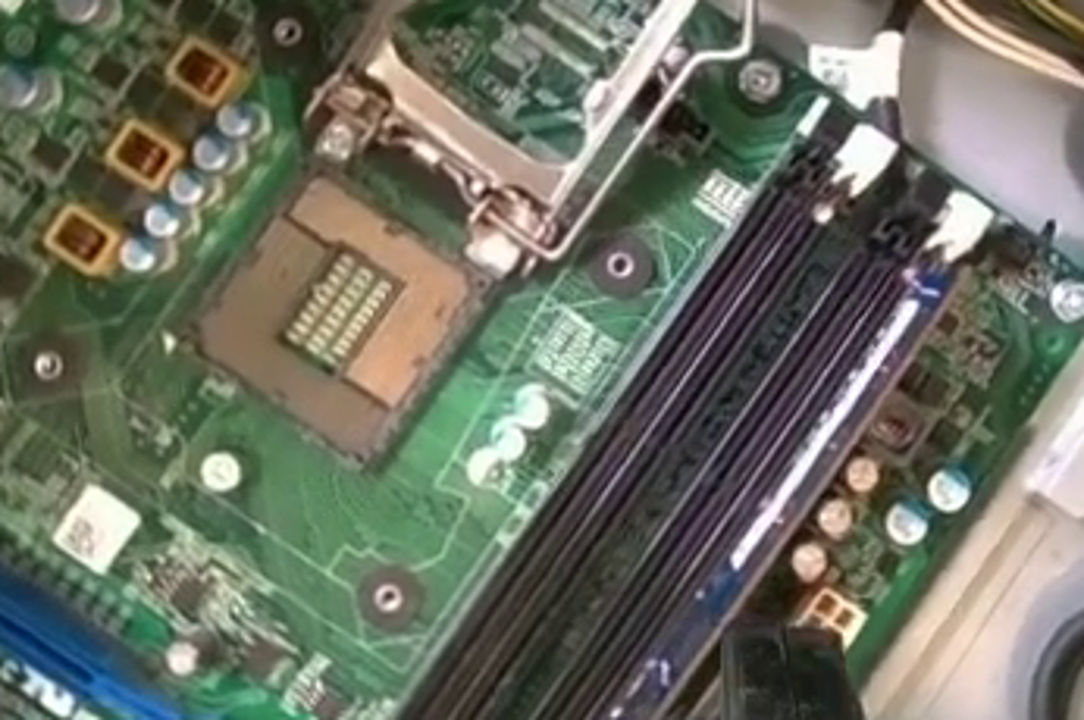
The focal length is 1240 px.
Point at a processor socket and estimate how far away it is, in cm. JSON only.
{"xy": [355, 317], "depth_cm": 22.6}
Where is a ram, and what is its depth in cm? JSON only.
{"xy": [806, 461], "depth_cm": 21.7}
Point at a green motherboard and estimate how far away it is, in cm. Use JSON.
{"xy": [73, 333], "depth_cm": 22.4}
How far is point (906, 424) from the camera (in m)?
0.226
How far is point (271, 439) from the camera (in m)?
0.226
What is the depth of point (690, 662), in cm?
21.8
